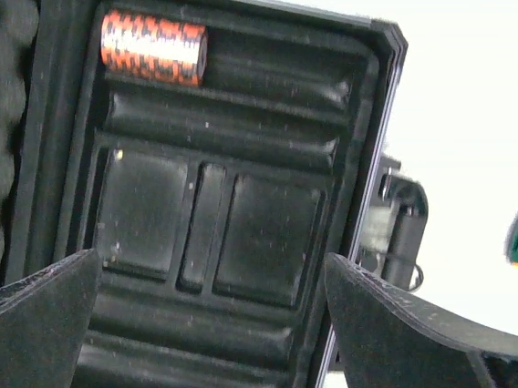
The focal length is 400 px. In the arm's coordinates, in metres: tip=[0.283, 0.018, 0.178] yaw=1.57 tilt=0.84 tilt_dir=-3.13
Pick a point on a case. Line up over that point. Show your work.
Case: at (207, 179)
Going straight down, the gripper lands at: (222, 227)
Gap right in the picture ≈ -0.011 m
Gap up in the picture ≈ 0.036 m
Picture right, in the arm's axes = (cos(yaw), sin(yaw)) = (cos(1.57), sin(1.57)) = (0.001, 1.000)
Picture up, in the arm's axes = (-sin(yaw), cos(yaw)) = (-1.000, 0.001)
Move = gap right × picture right + gap up × picture up = -0.011 × (0.001, 1.000) + 0.036 × (-1.000, 0.001) = (-0.036, -0.011) m
Target = tip + move = (0.283, 0.018) + (-0.036, -0.011) = (0.247, 0.007) m
Distance to move = √((-0.036)² + (-0.011)²) = 0.038 m
Lined up to begin with (within 0.02 m)? 0.038 ≥ 0.02, so no
